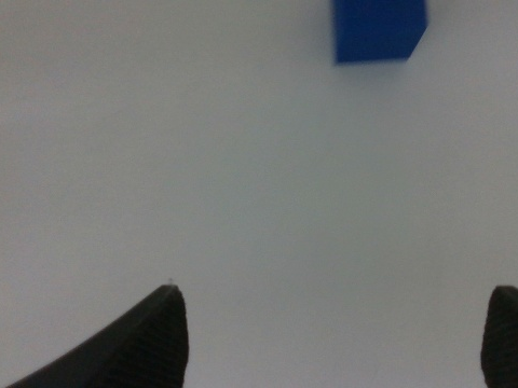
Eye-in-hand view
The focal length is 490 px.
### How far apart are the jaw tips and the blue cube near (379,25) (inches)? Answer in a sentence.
The blue cube near (379,25) is located 7.9 inches from the end effector's fingertips.

